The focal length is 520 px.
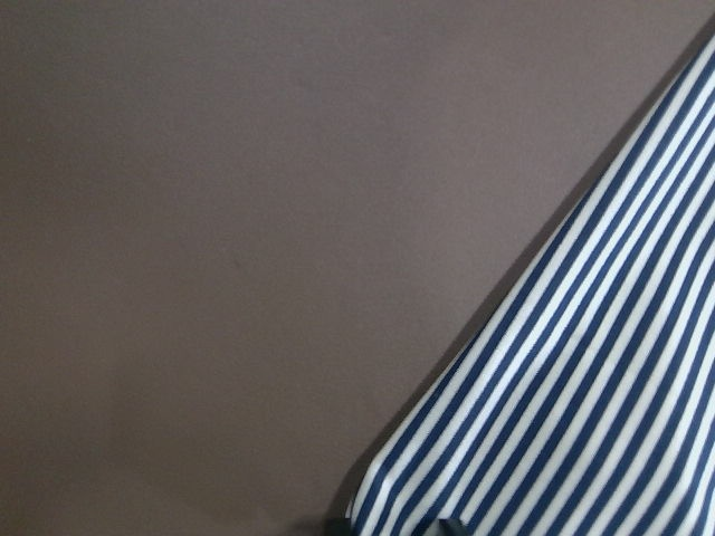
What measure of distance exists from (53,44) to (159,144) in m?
0.057

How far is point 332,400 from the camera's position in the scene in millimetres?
165

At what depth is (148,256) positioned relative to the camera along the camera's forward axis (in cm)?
17.3

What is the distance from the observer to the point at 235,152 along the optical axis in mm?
178

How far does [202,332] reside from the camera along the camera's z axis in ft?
0.554

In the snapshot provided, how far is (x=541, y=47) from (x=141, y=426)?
0.608ft

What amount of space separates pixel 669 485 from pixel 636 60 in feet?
0.458

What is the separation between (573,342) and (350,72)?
0.387 feet

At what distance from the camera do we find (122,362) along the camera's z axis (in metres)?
0.168

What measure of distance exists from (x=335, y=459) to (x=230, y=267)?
0.070m

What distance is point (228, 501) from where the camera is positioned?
0.161m

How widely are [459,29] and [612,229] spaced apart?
0.286ft

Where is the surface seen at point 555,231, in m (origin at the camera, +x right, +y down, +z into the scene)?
(0.065, -0.013, 0.171)

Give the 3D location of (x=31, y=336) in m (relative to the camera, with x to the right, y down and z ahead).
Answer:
(-0.107, 0.022, 0.170)

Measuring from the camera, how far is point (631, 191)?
170 mm

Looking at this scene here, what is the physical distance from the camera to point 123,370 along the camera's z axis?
167 mm

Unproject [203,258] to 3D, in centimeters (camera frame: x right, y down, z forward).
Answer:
(-5.1, -0.4, 17.3)

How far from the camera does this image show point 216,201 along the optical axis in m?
0.176
